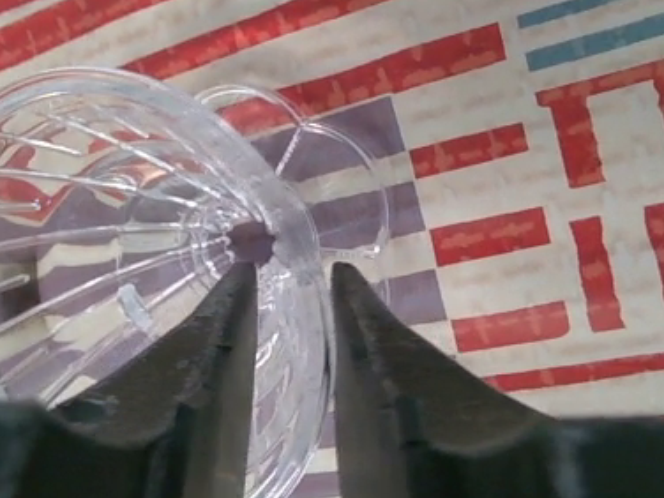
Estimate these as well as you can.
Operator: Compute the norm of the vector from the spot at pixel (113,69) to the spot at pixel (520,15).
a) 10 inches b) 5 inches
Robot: b) 5 inches
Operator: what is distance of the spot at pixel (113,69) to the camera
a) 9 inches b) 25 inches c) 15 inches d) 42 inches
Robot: a) 9 inches
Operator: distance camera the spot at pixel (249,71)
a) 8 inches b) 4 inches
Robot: a) 8 inches
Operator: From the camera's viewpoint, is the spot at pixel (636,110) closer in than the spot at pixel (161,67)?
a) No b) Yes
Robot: b) Yes
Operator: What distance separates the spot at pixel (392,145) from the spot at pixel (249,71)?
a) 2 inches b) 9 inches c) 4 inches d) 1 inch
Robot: a) 2 inches
